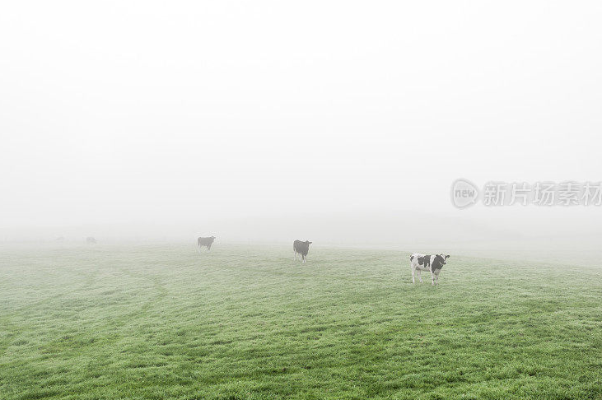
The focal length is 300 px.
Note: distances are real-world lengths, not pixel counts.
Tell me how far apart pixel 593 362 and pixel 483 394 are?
5.08m

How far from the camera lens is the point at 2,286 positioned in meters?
31.9

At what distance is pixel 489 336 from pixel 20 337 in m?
26.6

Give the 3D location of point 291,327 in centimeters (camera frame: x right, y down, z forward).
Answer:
(-55, 743, 1744)

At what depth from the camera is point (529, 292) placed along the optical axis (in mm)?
20927

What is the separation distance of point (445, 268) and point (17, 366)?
33.6 meters

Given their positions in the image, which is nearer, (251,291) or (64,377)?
(64,377)

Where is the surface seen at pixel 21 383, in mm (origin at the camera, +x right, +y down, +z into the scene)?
(-11832, 7868, 13161)

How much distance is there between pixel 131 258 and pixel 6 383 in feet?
123

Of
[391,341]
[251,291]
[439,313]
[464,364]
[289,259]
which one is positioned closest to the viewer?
[464,364]

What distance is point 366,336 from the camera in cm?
1561

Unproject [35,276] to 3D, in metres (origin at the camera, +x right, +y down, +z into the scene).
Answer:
(-31.48, 9.21, 36.61)

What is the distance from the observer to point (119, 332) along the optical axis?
18906 mm

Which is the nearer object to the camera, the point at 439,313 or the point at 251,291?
the point at 439,313

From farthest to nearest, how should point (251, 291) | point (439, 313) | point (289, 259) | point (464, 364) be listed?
1. point (289, 259)
2. point (251, 291)
3. point (439, 313)
4. point (464, 364)

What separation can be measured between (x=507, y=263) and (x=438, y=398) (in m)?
32.6

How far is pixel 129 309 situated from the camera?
23670 millimetres

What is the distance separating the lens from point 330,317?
18.8 metres

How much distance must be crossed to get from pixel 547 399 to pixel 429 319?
771 centimetres

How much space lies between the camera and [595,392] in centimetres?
957

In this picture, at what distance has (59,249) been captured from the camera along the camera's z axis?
6056 cm

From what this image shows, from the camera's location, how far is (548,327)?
1455cm

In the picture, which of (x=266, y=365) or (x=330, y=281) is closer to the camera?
(x=266, y=365)
